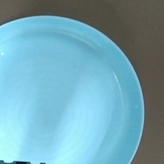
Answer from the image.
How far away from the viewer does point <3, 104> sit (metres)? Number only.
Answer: 0.255
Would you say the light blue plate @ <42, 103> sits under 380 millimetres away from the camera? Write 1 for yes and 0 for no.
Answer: 1
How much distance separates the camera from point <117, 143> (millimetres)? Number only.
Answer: 282
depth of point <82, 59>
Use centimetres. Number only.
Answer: 26.7
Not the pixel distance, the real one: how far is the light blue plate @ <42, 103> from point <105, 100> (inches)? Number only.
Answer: 2.4
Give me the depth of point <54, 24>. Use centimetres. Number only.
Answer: 25.2
